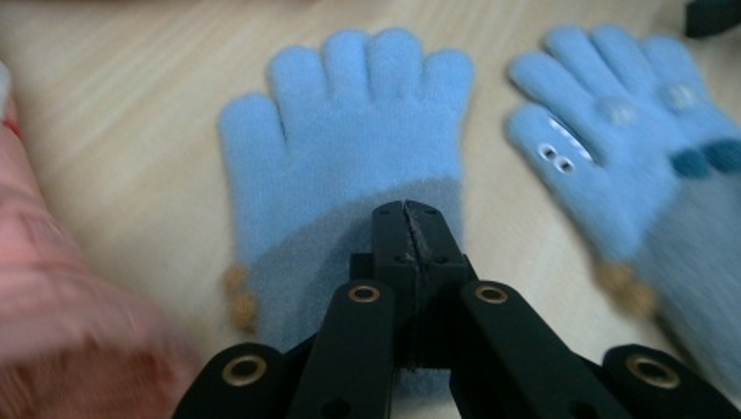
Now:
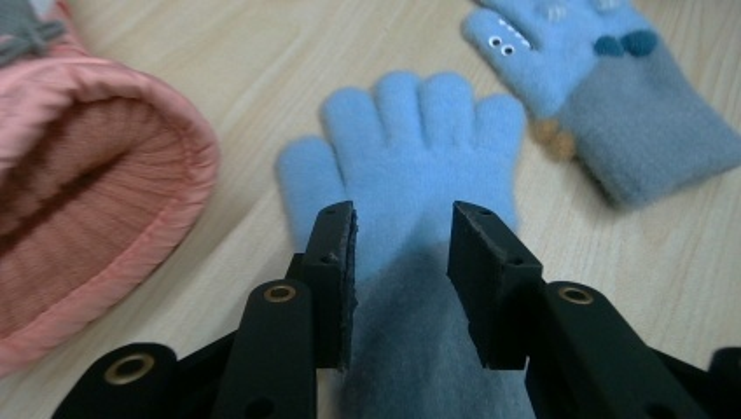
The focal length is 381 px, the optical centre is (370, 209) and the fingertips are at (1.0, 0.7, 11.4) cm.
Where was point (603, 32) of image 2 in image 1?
[682, 141]
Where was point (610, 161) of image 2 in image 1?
[711, 339]
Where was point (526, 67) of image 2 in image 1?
[589, 189]
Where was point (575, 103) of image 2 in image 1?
[656, 248]
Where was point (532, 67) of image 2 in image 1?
[596, 190]
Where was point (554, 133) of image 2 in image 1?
[628, 284]
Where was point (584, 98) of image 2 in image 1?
[667, 242]
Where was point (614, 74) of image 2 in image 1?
[701, 204]
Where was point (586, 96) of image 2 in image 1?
[670, 239]
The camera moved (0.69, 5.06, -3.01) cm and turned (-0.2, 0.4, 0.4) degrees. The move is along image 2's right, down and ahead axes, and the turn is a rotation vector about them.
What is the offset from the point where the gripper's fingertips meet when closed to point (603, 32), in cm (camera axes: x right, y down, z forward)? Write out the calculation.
In image 1: (682, 141)
Lens distortion: small
With the camera's turn undone = (682, 141) rotated by (0.2, -0.4, -0.4) degrees = (677, 138)
Parallax in y = 138 - 32 = 106 px
Pixels from centre = 138 - 209 = -71 px
Depth = (focal length * move down - pixels from centre * move ahead) / parallax = (381 * 5.06 - (-71) * (-3.01)) / 106 = (1927.86 - 213.71) / 106 = 1714.15 / 106 = 16.2 cm
Right of the camera ~ 10.0 cm
Down from the camera ~ -7.7 cm
From the fingertips = (right, down, depth) - fingertips = (10.0, -7.7, 16.2) - (1.0, 0.7, 11.4) = (9.0, -8.4, 4.8) cm
Is that point where the fingertips would close? no
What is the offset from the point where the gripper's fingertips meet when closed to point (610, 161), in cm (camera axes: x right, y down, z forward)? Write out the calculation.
In image 1: (711, 339)
Lens distortion: small
With the camera's turn undone = (711, 339) rotated by (0.2, -0.4, -0.4) degrees = (707, 334)
Parallax in y = 334 - 161 = 173 px
Pixels from centre = 334 - 209 = 125 px
Depth = (focal length * move down - pixels from centre * move ahead) / parallax = (381 * 5.06 - 125 * (-3.01)) / 173 = (1927.86 - (-376.25)) / 173 = 2304.11 / 173 = 13.3 cm
Right of the camera = (x - centre x) * depth / focal length = (610 - 370) * 13.3 / 381 = 8.4 cm
Down from the camera = (y - centre y) * depth / focal length = (161 - 209) * 13.3 / 381 = -1.7 cm
From the fingertips = (right, down, depth) - fingertips = (8.4, -1.7, 13.3) - (1.0, 0.7, 11.4) = (7.4, -2.4, 1.9) cm
Is that point where the fingertips would close? no
